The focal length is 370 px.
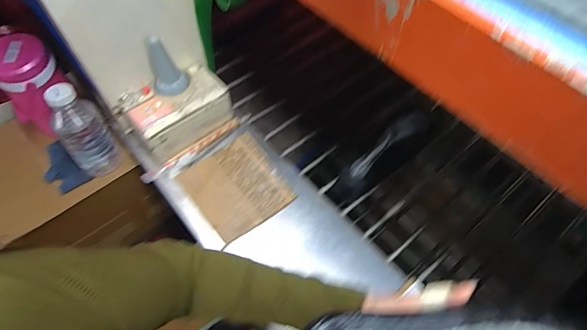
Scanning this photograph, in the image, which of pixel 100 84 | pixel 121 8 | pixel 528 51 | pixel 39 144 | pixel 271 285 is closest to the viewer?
pixel 528 51

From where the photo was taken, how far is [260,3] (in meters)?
1.07

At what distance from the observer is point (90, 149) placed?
0.84 m

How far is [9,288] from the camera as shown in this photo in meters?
0.18

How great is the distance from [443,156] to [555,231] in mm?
317

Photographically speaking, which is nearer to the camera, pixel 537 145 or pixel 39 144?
pixel 537 145

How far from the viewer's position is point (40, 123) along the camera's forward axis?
0.84m

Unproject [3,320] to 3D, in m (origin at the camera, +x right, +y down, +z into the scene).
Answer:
(-0.138, 0.074, 0.177)

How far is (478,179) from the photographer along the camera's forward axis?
0.88 meters

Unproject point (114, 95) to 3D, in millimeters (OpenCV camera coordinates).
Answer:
(-383, -148, 796)

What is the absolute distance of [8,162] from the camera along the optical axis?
98.5 centimetres

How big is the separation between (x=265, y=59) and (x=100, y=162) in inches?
19.94

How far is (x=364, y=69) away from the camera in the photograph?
100.6 cm

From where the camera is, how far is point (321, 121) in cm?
94.9

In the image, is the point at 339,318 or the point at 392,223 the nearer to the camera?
the point at 339,318

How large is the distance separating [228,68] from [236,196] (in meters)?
0.43

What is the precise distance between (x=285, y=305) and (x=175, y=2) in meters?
0.60

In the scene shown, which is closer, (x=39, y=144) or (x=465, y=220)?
(x=465, y=220)

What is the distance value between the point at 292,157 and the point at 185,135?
294mm

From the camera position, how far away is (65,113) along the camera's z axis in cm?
74.3

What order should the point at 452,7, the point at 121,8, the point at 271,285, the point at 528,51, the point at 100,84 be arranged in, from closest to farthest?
the point at 528,51 → the point at 452,7 → the point at 271,285 → the point at 121,8 → the point at 100,84

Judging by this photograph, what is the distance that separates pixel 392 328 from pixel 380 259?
413 mm

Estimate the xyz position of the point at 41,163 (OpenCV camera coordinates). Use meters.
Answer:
(-0.688, -0.005, 1.016)
